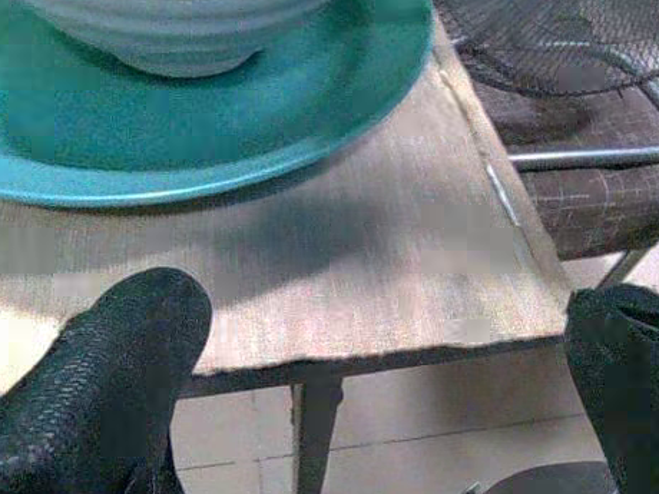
distance camera to the teal plate at [86, 122]:
19.3cm
estimated depth of point [599, 228]:
61.8cm
nearest to cam (point [99, 163]|point [589, 490]):
Point [99, 163]
closer to viewer point [487, 57] vs point [424, 0]:
Point [424, 0]
far object point [73, 231] vs point [205, 186]:
Point [73, 231]
measured distance the teal plate at [86, 122] to point [487, 57]:
52.6cm
